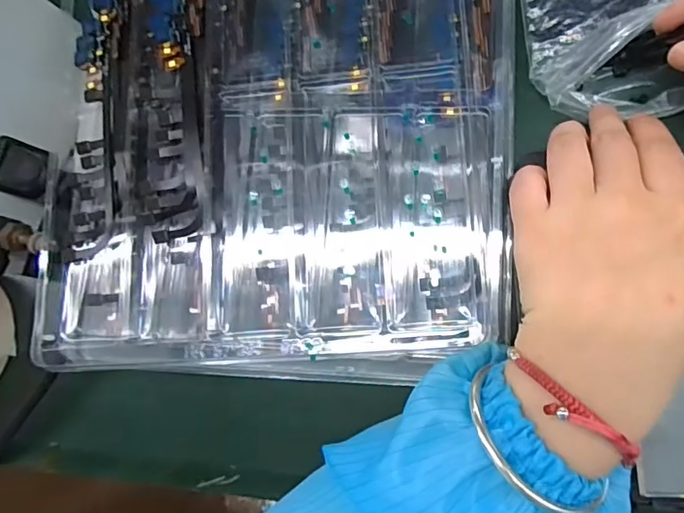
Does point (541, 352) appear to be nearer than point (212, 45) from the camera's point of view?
Yes

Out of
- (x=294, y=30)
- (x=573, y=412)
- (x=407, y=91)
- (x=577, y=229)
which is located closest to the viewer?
(x=573, y=412)

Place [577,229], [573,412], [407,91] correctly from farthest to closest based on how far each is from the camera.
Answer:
[407,91]
[577,229]
[573,412]

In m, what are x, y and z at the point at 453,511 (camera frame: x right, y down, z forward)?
(0.040, 0.087, 0.170)

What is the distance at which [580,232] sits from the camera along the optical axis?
177 millimetres

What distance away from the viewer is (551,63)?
0.24 meters

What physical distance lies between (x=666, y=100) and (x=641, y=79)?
0.056 feet

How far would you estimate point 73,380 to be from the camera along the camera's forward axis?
1.010 ft

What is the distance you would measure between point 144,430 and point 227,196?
6.43 inches

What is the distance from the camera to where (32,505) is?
25.21 inches

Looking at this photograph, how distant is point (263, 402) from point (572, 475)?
0.836 ft

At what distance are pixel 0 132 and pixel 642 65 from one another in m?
0.34

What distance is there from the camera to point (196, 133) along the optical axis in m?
0.26

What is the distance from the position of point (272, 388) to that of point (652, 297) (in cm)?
28.5

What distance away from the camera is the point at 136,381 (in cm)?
32.0

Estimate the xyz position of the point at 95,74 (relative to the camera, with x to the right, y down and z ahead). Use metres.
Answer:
(-0.126, -0.097, 0.280)

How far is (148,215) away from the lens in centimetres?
25.8

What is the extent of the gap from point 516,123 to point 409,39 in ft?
0.23

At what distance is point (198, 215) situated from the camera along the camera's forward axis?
255 millimetres

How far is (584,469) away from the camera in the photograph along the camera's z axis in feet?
0.53

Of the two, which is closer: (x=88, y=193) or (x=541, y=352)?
(x=541, y=352)

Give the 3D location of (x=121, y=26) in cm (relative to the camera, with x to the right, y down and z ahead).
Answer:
(-11.2, -12.1, 27.5)
